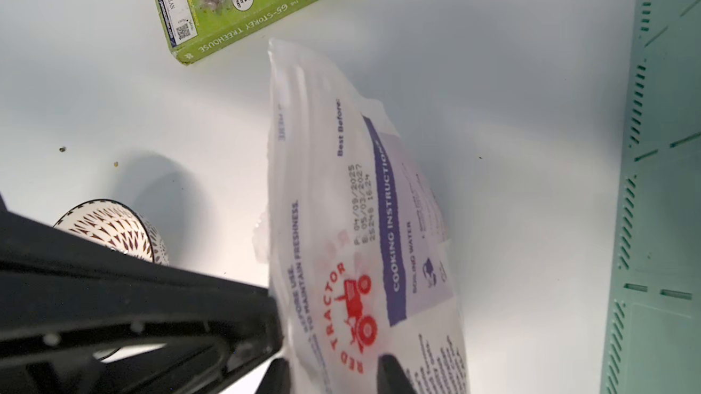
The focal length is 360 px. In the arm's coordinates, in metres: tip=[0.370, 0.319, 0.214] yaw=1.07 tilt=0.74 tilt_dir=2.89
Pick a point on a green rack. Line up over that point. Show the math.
Green rack: pixel (662, 372)
Where the gripper would land: (381, 300)
Gap right in the picture ≈ 0.154 m
Gap up in the picture ≈ -0.027 m
Picture right, in the arm's axes = (cos(yaw), sin(yaw)) = (cos(1.07), sin(1.07)) = (0.480, 0.877)
Picture up, in the arm's axes = (-sin(yaw), cos(yaw)) = (-0.877, 0.480)
Move = gap right * picture right + gap up * picture up = 0.154 * (0.480, 0.877) + (-0.027) * (-0.877, 0.480) = (0.098, 0.122) m
New position = tip + move = (0.370, 0.319) + (0.098, 0.122) = (0.468, 0.441) m
Length of the move = sqrt(0.098^2 + 0.122^2) = 0.156 m
Already lined up (within 0.02 m)? 0.156 >= 0.02, so no
